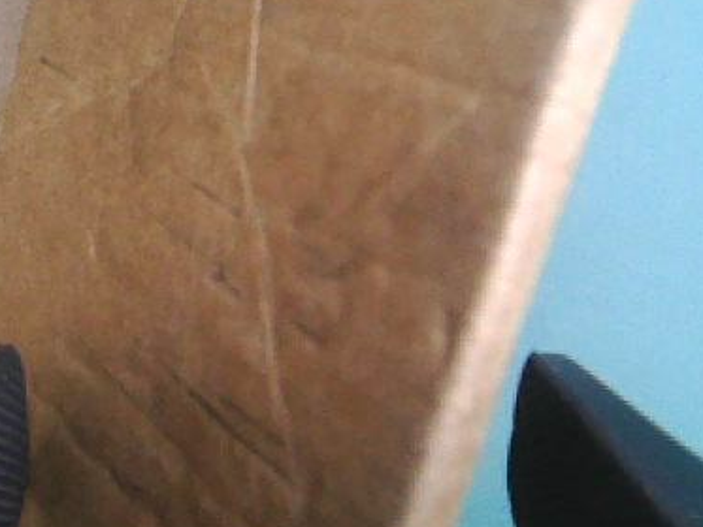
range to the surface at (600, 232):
189 mm
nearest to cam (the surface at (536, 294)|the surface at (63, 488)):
the surface at (63, 488)
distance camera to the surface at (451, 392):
84 mm
